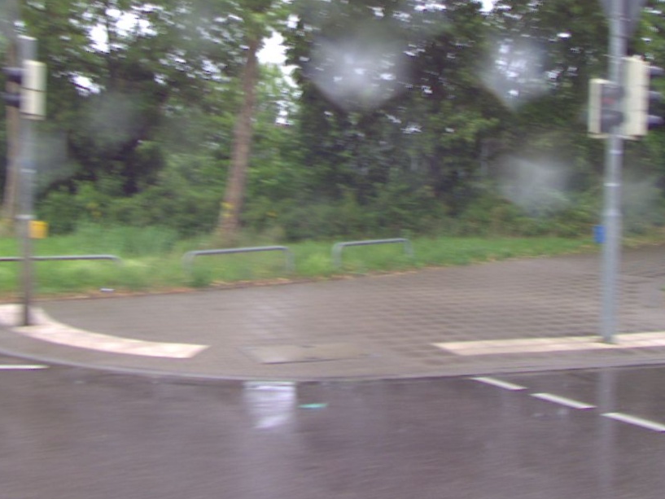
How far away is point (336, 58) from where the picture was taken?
21.6m

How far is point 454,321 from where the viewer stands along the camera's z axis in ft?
33.0

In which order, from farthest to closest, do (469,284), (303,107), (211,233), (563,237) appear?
(303,107)
(563,237)
(211,233)
(469,284)

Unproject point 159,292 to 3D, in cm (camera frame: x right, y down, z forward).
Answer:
(-252, 61, 1164)

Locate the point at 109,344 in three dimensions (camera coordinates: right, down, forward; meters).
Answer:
(-2.30, 0.94, 8.16)

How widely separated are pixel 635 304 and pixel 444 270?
148 inches

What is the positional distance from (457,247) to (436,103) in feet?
20.3

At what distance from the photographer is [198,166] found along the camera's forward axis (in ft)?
90.8

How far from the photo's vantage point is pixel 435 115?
66.9 ft

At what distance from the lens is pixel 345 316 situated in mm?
10069

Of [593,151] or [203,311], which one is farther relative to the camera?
[593,151]

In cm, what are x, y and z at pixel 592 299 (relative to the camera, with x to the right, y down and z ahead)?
(369, 69, 1201)

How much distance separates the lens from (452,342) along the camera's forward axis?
8.89 metres

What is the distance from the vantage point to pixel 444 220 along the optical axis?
20.7 meters

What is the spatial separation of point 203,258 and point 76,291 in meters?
4.10

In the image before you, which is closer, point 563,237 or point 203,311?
point 203,311

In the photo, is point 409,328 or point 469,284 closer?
point 409,328

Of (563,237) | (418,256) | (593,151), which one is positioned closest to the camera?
(418,256)

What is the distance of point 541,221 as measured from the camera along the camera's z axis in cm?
2068

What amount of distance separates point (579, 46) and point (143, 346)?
17.5 meters

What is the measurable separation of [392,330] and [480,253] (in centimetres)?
761

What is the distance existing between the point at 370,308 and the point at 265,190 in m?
12.8

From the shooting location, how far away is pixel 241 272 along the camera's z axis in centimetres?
1297
